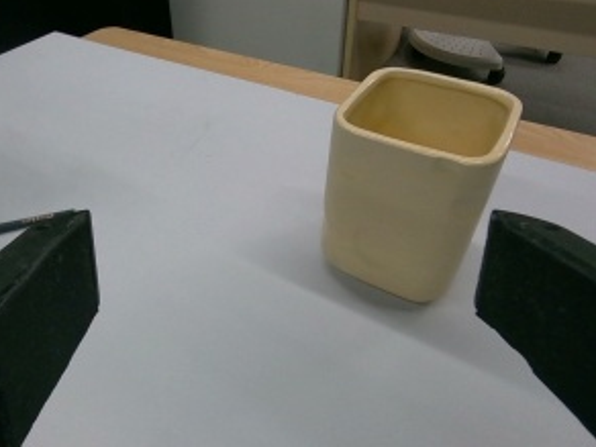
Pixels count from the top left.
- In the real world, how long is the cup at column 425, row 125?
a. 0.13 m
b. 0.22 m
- a
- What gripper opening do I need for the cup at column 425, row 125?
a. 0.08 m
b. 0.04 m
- a
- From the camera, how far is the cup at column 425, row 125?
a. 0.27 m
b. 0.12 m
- a
